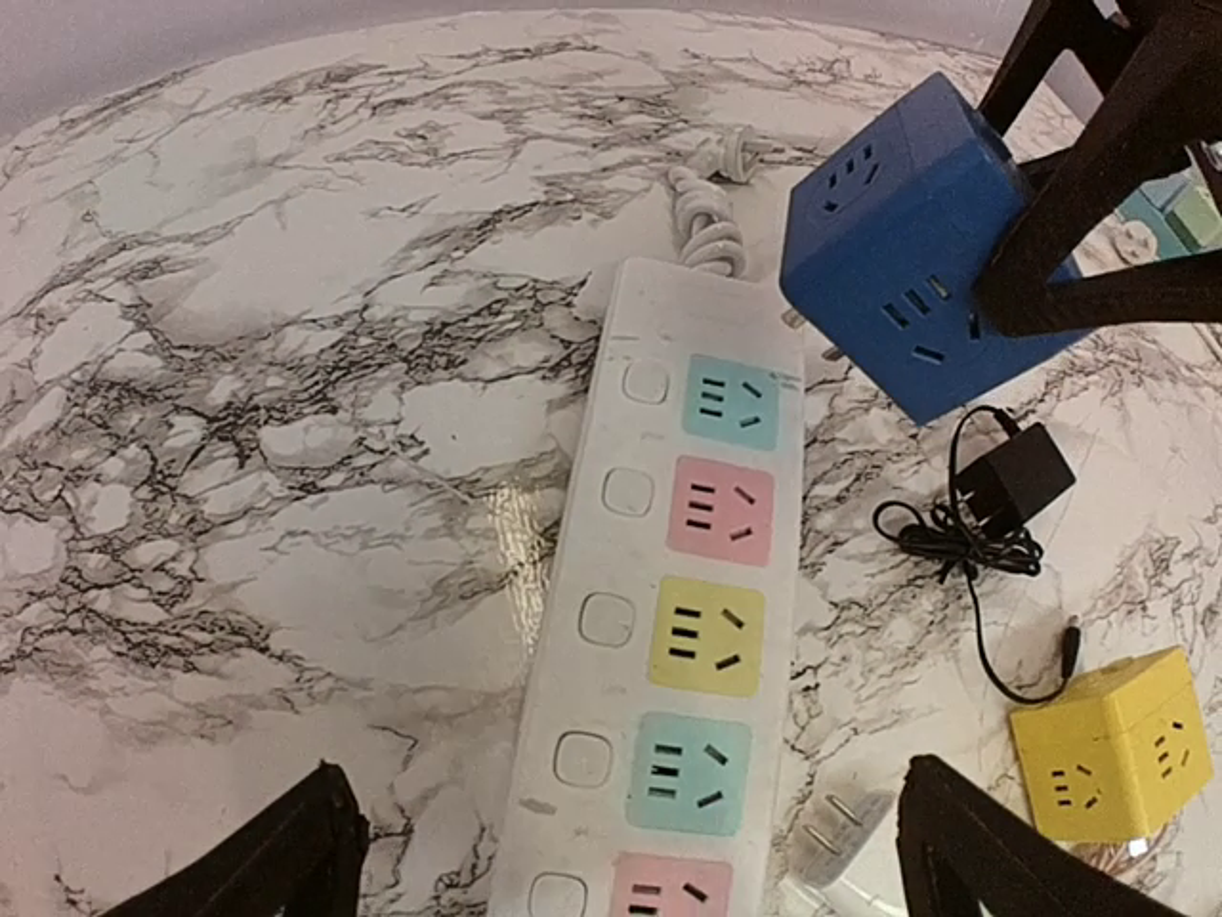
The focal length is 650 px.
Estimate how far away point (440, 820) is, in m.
0.18
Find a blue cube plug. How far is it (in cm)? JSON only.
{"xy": [898, 224], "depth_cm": 12.1}
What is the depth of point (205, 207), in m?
0.27
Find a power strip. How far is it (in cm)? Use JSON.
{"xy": [642, 793], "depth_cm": 16.6}
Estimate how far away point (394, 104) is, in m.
0.32
